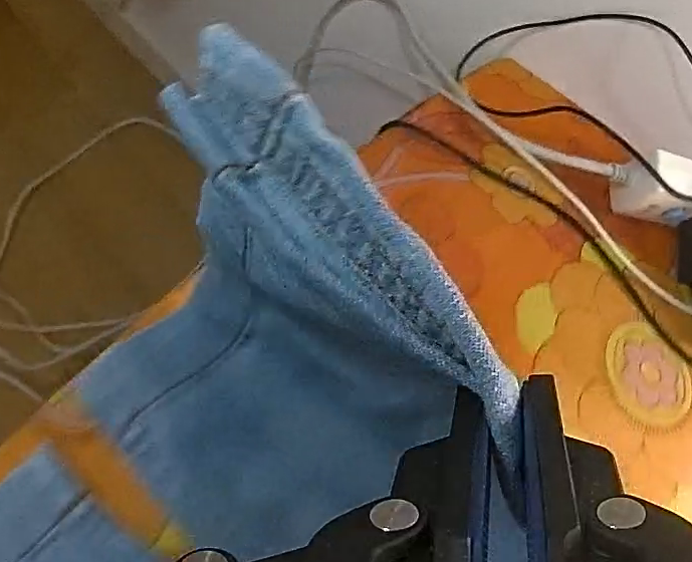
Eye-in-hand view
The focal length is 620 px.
Find the distance between the surface at 145,137 and the camera.
Options: 0.739 metres | 1.180 metres | 1.887 metres | 0.462 metres
0.739 metres
Compute the norm of the vector from the surface at 75,24 to the surface at 189,28.
Options: 0.220 metres | 0.386 metres
0.220 metres
depth check: the surface at 414,117 vs the surface at 190,534, which is farther
Options: the surface at 190,534 | the surface at 414,117
the surface at 414,117
Which one is closer up, the surface at 189,28 or the surface at 585,515?
Options: the surface at 189,28 | the surface at 585,515
the surface at 585,515
Distance from camera: which is greater, the surface at 455,335 or the surface at 75,24?
Options: the surface at 75,24 | the surface at 455,335
the surface at 75,24
Estimate the distance that separates the surface at 190,534 and the surface at 145,137.
Options: 1.136 metres | 2.098 metres | 3.876 metres | 0.615 metres
0.615 metres
